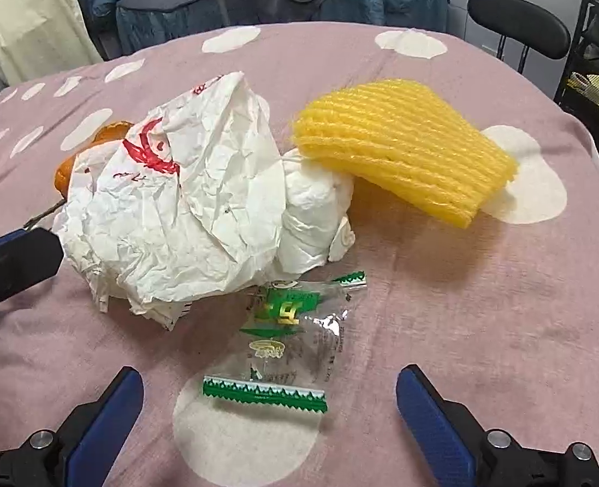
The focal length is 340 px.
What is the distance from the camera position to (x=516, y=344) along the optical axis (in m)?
0.114

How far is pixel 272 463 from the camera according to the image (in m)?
0.117

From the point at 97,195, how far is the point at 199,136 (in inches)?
2.23

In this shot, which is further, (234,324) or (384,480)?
(234,324)

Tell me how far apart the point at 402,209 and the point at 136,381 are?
0.485 ft

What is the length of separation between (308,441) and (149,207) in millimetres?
123

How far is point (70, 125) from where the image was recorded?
330 millimetres

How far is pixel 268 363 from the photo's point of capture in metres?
0.145

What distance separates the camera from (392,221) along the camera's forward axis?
17.3 centimetres

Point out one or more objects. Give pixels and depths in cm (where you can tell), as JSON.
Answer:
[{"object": "yellow foam fruit net", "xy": [406, 150]}, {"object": "white tissue wad", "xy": [313, 221], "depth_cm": 16.0}]

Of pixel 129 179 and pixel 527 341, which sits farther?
pixel 129 179

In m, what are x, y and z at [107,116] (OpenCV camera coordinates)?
(-0.202, -0.144, 0.302)

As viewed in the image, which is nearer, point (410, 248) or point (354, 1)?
point (410, 248)

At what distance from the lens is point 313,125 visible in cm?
14.7

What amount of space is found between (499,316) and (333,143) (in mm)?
104

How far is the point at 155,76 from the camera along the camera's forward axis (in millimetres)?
327

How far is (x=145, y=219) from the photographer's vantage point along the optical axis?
134 mm

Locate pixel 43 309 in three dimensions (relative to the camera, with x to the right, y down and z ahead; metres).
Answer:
(-0.149, 0.035, 0.153)
